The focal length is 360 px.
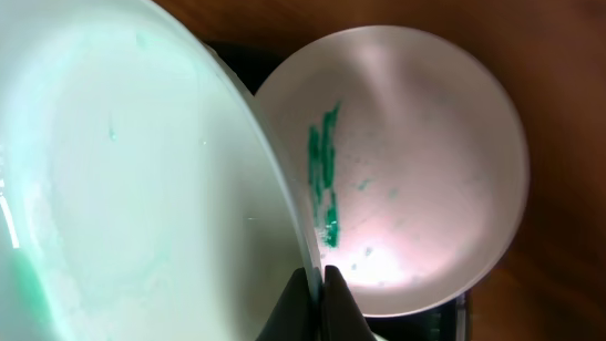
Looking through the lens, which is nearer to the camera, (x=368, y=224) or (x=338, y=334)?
(x=338, y=334)

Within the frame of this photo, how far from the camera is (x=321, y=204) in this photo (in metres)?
0.248

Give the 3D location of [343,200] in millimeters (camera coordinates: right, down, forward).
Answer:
(28, 21, 248)

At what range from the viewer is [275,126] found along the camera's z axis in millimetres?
247

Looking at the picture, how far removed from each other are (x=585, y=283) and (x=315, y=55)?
278mm

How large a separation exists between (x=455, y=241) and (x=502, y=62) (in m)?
0.159

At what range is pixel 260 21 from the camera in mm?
274

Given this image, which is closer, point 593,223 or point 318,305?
point 318,305

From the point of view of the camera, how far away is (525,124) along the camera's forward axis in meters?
0.290

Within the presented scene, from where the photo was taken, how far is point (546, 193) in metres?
0.285

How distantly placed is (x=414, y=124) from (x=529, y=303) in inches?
6.65

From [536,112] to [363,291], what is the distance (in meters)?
0.206

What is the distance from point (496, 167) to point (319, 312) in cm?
22.2

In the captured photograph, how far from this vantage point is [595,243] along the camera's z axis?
28.6 cm

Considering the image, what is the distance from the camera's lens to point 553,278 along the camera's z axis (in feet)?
0.915

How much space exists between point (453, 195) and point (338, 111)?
0.324ft

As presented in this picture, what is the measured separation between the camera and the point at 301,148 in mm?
248

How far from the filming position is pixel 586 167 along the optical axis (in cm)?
29.2

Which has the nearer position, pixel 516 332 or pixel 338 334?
pixel 338 334

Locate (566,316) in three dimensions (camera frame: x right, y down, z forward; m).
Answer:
(0.208, 0.115, 0.277)

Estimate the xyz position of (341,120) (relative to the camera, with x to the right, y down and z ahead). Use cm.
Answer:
(2.7, -3.5, 25.0)
